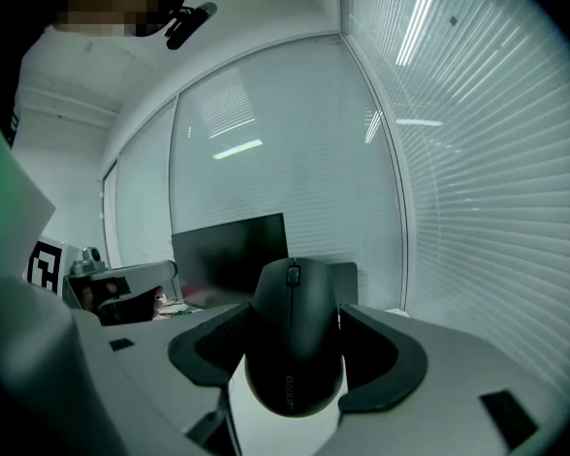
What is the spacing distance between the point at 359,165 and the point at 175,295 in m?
1.338

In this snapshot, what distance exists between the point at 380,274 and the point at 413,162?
460 millimetres

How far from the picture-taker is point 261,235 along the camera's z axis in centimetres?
45.1

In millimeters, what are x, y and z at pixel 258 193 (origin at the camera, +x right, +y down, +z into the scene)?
(-122, -159, 657)

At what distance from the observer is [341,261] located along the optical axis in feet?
1.882

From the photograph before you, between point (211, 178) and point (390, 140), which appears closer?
point (390, 140)

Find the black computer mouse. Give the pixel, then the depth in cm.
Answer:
[293,347], 7.6 cm

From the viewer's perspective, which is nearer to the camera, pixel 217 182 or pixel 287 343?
pixel 287 343

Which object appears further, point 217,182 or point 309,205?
point 217,182

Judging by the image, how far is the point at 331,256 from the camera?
58.5 centimetres

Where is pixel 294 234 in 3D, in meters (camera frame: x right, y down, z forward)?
(0.039, 0.029, 0.623)

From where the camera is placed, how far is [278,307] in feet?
0.313

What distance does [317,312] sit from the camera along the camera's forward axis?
0.092 meters

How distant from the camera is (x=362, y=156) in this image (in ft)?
1.718

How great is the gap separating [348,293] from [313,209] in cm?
37.5

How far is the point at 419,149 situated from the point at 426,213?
216 millimetres

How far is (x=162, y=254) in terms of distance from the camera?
35.02 inches

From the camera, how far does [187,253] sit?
59.9cm
